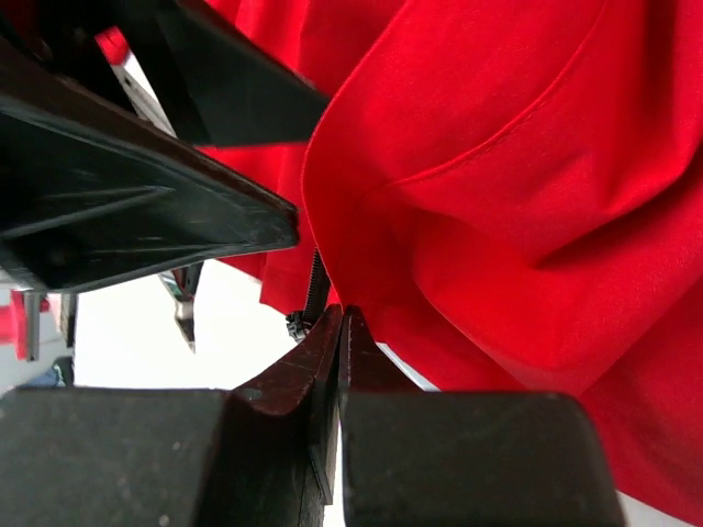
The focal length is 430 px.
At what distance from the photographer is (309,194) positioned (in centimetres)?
13.4

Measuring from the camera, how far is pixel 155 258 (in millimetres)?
134

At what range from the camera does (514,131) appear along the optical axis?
0.108 meters

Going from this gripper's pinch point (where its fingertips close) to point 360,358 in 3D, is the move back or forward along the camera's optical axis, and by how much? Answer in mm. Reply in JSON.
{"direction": "back", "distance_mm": 54}

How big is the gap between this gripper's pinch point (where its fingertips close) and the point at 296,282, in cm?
10.0

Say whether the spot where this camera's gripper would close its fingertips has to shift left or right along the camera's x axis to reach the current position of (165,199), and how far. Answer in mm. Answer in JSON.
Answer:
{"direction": "left", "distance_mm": 51}

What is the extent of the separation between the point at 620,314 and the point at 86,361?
907mm

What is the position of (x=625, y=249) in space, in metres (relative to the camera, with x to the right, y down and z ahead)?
(0.078, -0.003, 0.126)

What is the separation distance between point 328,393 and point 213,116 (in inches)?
5.49

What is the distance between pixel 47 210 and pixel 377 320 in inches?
4.45

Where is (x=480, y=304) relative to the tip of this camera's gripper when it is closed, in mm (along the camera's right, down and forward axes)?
(48, -3, 2)

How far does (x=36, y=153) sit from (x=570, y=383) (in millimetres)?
171

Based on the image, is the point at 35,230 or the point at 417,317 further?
the point at 417,317

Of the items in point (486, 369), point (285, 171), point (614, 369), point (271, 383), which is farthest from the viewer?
point (285, 171)

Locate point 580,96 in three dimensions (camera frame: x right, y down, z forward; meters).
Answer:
(0.053, -0.040, 0.103)

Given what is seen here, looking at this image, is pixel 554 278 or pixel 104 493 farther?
pixel 554 278

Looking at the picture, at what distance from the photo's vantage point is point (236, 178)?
12.1 cm

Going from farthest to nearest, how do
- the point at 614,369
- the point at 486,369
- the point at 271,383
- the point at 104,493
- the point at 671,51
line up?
the point at 486,369 → the point at 614,369 → the point at 671,51 → the point at 271,383 → the point at 104,493

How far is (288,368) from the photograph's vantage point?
9.0 centimetres

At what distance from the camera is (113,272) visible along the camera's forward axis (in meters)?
0.134

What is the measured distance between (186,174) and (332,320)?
0.058 m

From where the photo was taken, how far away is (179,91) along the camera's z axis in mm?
170

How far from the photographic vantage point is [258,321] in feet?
1.081

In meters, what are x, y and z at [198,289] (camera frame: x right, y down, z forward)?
(-0.154, 0.028, 0.408)

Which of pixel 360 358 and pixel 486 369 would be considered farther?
pixel 486 369

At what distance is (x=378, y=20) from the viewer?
0.200 metres

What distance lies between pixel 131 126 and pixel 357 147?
0.061 metres
